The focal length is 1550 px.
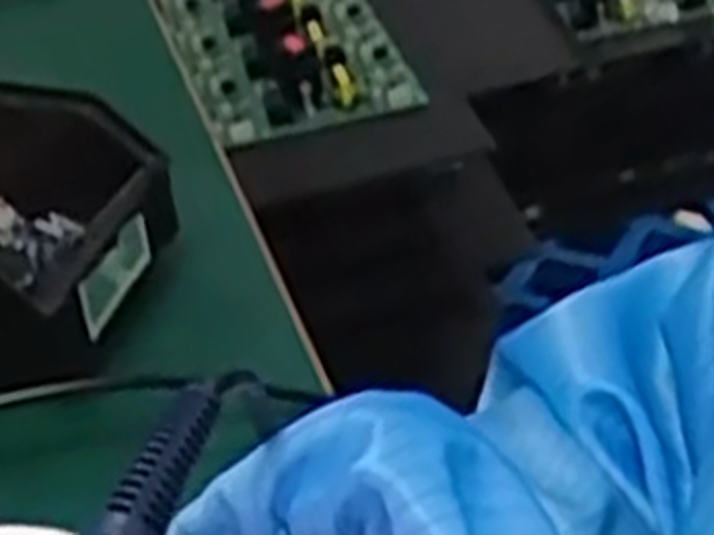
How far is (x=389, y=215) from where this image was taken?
1105mm

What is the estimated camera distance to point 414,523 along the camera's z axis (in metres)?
0.286

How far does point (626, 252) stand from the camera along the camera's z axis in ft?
5.836

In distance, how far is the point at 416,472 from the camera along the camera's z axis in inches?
11.55

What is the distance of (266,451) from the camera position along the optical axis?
1.018ft

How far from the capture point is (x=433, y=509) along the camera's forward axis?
28.8 cm

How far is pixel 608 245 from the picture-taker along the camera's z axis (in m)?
1.778

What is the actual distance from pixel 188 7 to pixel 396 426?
1.081 meters

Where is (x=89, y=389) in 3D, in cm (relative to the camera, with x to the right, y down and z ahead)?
(-8.6, 4.0, 50.1)

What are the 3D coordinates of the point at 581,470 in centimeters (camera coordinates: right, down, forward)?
(5.4, 4.9, 37.8)

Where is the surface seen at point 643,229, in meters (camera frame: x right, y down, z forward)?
(0.330, -0.044, 1.798)

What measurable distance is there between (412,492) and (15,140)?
378 mm

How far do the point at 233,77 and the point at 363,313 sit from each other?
0.712ft

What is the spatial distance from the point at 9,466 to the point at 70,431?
2.3 centimetres

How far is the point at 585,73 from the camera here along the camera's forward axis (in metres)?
1.646

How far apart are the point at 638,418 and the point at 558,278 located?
53.86 inches

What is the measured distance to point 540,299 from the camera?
1.715m
